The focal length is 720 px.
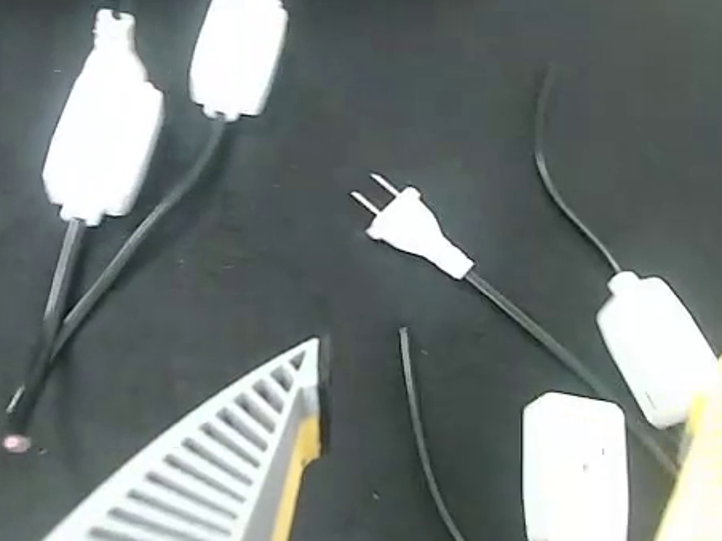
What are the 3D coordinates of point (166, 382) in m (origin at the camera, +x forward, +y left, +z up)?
(0.245, 0.065, -0.037)

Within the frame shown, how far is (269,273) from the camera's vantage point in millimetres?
269

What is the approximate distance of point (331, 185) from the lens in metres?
0.290

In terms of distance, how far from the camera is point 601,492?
0.781 feet

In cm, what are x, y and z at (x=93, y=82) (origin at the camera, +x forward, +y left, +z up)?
(25.8, 9.5, 6.7)

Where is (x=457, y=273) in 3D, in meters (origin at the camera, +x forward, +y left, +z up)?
(0.281, -0.037, -0.001)

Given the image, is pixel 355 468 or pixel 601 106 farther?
pixel 601 106

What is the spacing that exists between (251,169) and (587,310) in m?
0.144

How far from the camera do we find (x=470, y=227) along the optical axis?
295 mm

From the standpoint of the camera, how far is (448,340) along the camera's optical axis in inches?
10.67

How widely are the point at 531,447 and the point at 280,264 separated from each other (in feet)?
0.359

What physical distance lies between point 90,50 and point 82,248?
0.090 m

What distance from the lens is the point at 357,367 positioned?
26.0 centimetres

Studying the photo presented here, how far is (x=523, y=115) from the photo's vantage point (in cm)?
32.6

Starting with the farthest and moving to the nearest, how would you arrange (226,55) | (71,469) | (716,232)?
(716,232), (226,55), (71,469)

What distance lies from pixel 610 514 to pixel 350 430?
87 mm

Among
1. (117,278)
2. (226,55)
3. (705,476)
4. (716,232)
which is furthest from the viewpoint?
(716,232)

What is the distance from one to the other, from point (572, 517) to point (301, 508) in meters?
0.086

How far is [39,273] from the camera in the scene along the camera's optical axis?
0.253m

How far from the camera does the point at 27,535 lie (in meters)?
0.219

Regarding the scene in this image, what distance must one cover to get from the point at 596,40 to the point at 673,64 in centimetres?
4.1

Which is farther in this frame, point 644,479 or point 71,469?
point 644,479

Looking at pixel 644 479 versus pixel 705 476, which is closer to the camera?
pixel 705 476
